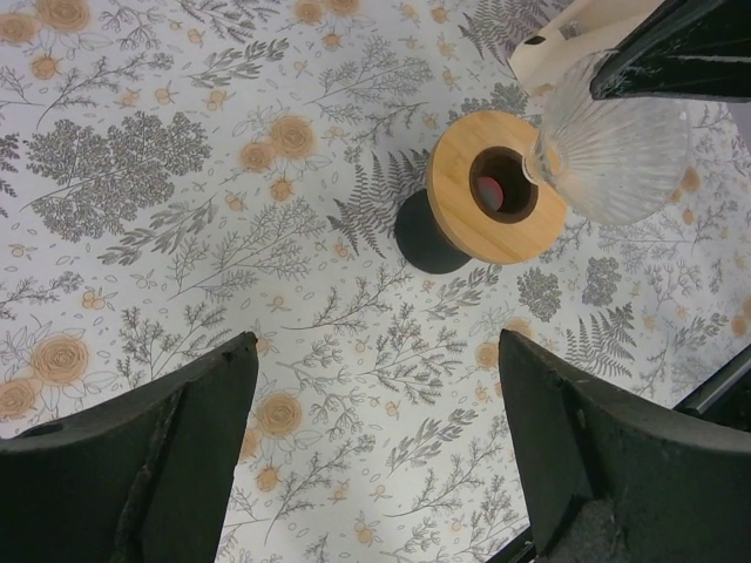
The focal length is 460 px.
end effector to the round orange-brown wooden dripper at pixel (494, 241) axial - 6 inches.
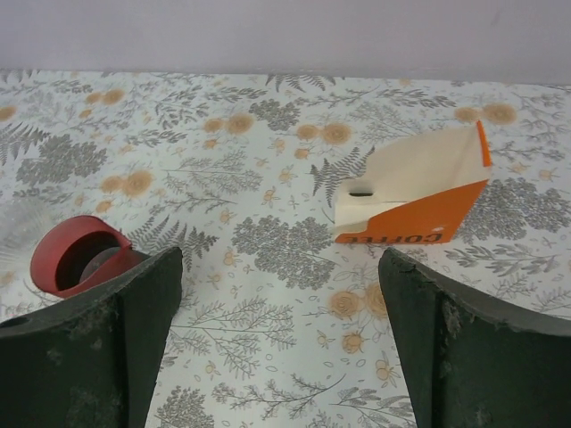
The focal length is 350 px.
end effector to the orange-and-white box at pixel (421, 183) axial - 7 inches.
